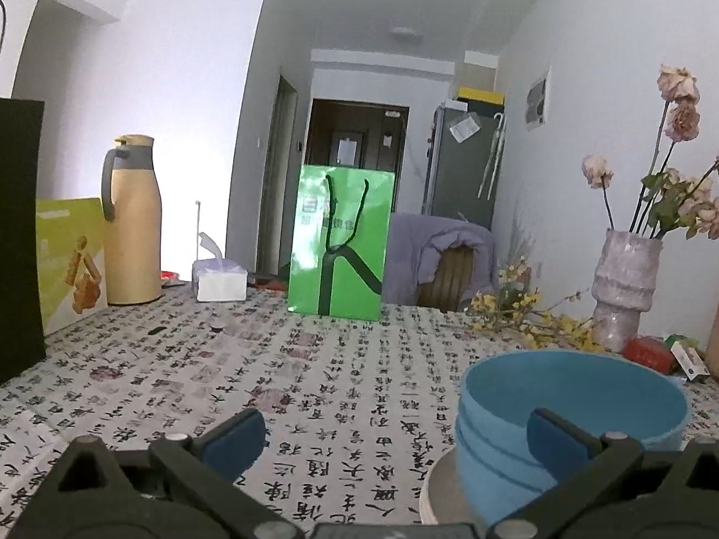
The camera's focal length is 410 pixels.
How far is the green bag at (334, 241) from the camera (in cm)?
77.6
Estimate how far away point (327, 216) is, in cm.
75.5
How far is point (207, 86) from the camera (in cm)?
262.2
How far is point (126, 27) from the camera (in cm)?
238.9
